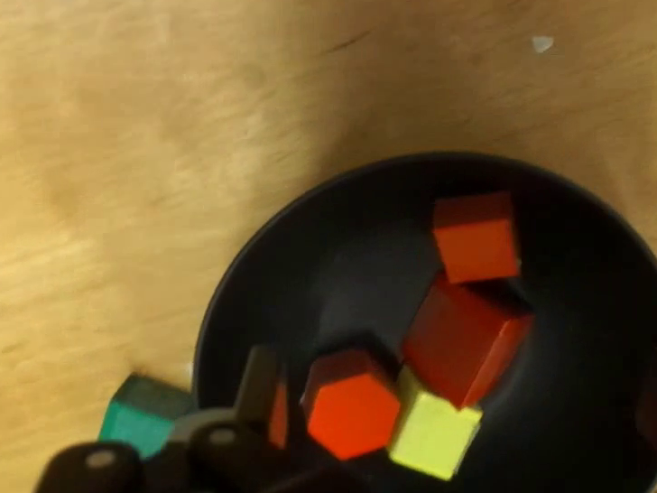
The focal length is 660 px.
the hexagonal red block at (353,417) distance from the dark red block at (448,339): 5.0 cm
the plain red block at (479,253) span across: 3.0 cm
